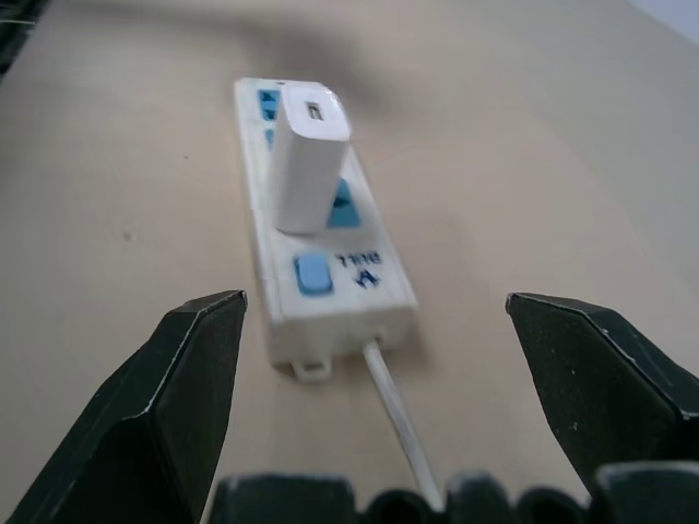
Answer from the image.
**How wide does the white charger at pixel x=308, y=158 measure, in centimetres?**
2.8 cm

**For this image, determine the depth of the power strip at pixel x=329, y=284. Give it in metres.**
0.166 m

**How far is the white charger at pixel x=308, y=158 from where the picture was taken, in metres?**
0.160 m

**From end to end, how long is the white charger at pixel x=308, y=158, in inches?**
2.4 in

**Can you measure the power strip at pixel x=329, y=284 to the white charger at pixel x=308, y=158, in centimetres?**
4.8 cm

